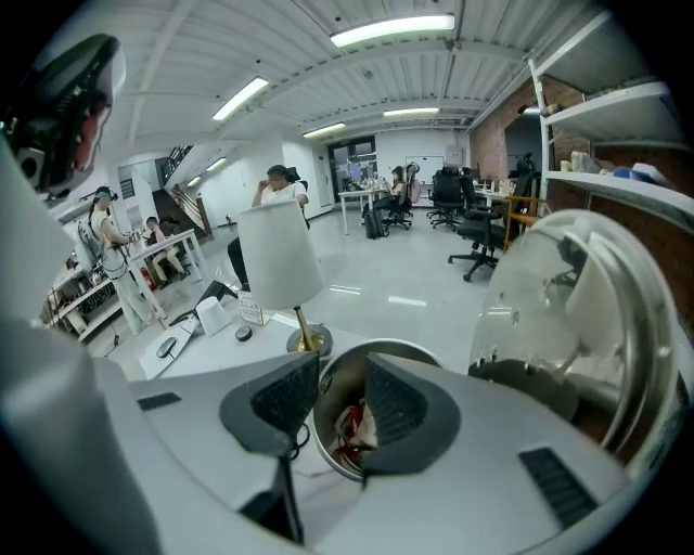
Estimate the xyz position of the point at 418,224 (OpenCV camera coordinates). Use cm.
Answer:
(153.7, -103.4, 321.6)

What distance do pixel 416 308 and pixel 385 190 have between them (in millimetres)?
2612

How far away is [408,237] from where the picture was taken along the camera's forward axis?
255.8 centimetres

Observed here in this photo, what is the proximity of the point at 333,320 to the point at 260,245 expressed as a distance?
102.0cm

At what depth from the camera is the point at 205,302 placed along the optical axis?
51.0 cm

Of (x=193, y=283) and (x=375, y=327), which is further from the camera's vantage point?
(x=193, y=283)

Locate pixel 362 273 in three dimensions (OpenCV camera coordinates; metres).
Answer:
(0.185, -0.001, 1.717)

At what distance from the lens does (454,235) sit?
2.478 m

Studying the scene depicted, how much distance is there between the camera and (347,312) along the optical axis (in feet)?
4.059

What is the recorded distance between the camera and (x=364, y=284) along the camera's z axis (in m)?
1.535

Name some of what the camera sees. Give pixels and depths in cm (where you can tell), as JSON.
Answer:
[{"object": "lid", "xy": [575, 314]}, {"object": "white table lamp", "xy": [281, 255], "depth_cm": 25.1}, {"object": "kettle", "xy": [418, 349]}]

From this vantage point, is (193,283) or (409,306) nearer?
(409,306)

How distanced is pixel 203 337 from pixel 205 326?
5.7 centimetres

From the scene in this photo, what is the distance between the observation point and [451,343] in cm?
86.4

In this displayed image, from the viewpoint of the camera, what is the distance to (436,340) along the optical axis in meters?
0.901

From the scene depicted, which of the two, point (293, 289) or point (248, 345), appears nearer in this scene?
point (293, 289)

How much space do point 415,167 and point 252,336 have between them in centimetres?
331.3

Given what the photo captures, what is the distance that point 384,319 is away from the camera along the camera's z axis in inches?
44.60
